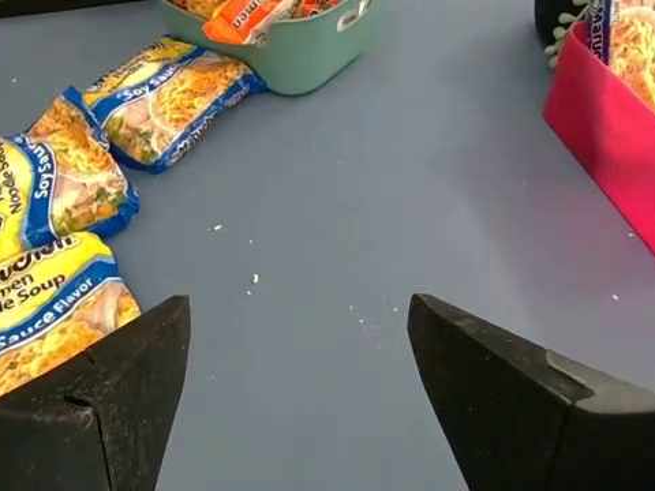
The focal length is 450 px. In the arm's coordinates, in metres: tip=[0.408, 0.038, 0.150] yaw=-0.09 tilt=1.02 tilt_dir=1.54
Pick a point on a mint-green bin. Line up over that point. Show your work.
Mint-green bin: at (313, 62)
Going straight down, the gripper lands at: (317, 460)
Gap right in the image ≈ 0.014 m
Gap up in the image ≈ 0.279 m
Image right, in the arm's axes = (cos(yaw), sin(yaw)) = (cos(-0.09), sin(-0.09)) = (0.996, -0.090)
Image up, in the arm's axes = (-sin(yaw), cos(yaw)) = (0.090, 0.996)
Move = gap right × image right + gap up × image up = 0.014 × (0.996, -0.090) + 0.279 × (0.090, 0.996) = (0.039, 0.277) m
New position = tip + move = (0.408, 0.038) + (0.039, 0.277) = (0.447, 0.315) m
Length of the move = √(0.039² + 0.277²) = 0.280 m
Lined up before moving (within 0.02 m)? 0.280 ≥ 0.02, so no
